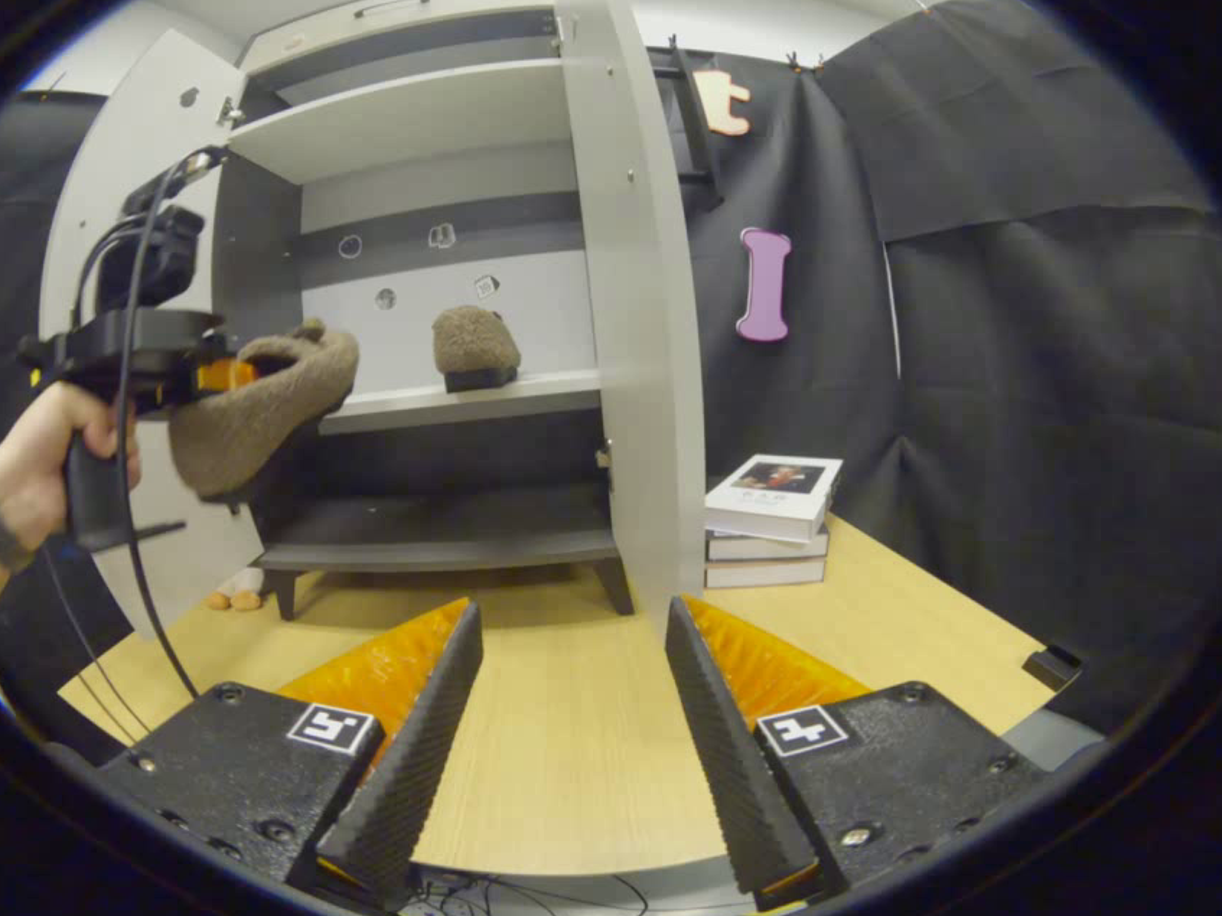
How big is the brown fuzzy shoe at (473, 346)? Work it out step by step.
Physical size ≈ 7.6 cm
Edges: (433, 352), (513, 341)
Size in the image = √((513 − 433)² + (352 − 341)²) = 81 px
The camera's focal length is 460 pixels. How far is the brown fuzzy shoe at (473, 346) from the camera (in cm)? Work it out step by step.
Depth = focal length × physical size / size in the image = 460 × 7.6 / 81 = 43.2 cm
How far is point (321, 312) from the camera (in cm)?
70.0
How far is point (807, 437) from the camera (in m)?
1.005
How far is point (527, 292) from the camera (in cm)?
71.1
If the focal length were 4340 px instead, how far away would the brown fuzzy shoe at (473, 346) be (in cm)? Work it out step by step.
Depth = focal length × physical size / size in the image = 4340 × 7.6 / 81 = 407.2 cm
